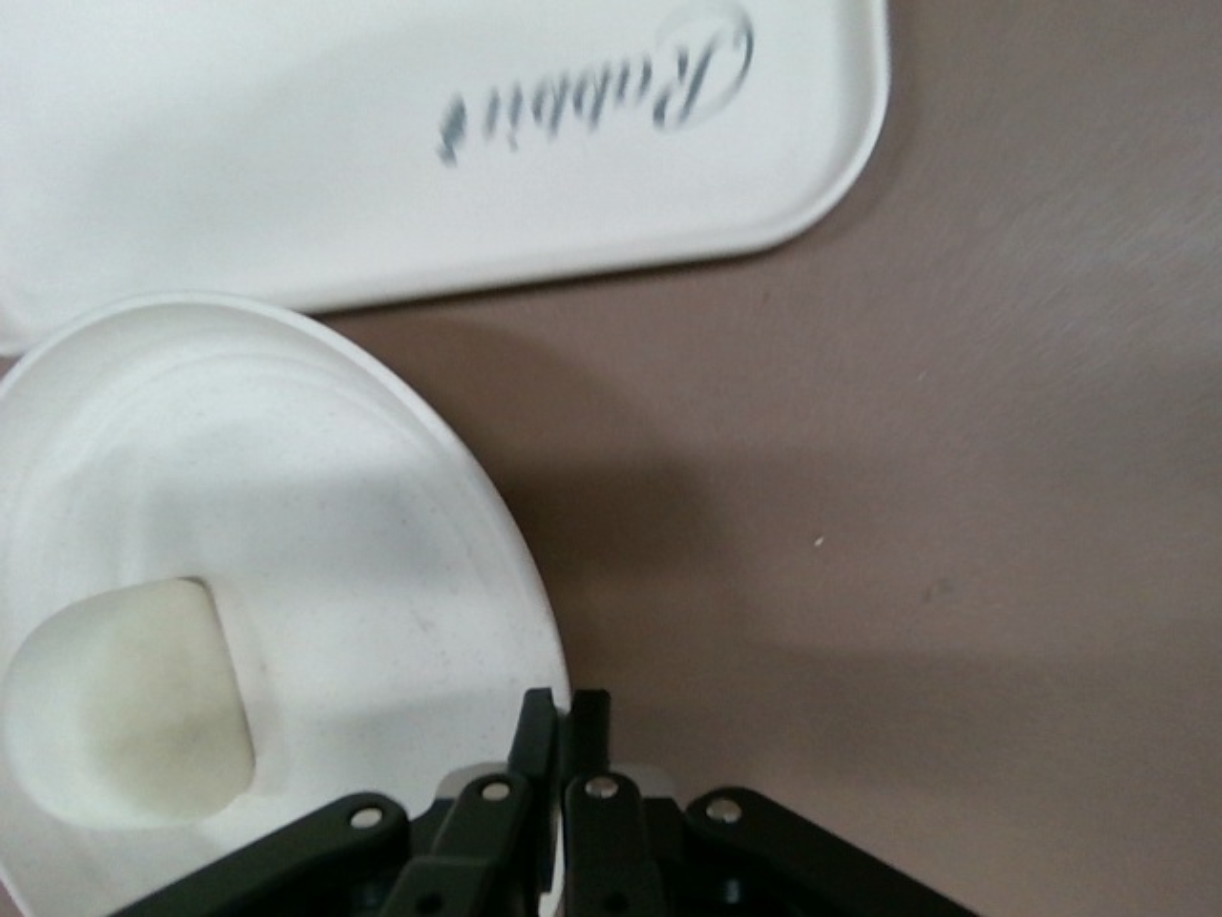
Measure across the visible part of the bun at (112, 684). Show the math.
True size ≈ 5.7 cm
Opposite edges: (91, 598), (148, 826)
Apparent size = √((148 − 91)² + (826 − 598)²) = 235 px
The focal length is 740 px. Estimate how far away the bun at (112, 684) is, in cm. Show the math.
Distance = focal length × true size / apparent size = 740 × 5.7 / 235 = 17.9 cm
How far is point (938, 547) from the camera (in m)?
0.176
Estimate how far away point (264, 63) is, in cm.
20.9
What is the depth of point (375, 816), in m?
0.109
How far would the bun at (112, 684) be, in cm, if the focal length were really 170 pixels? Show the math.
Distance = focal length × true size / apparent size = 170 × 5.7 / 235 = 4.1 cm
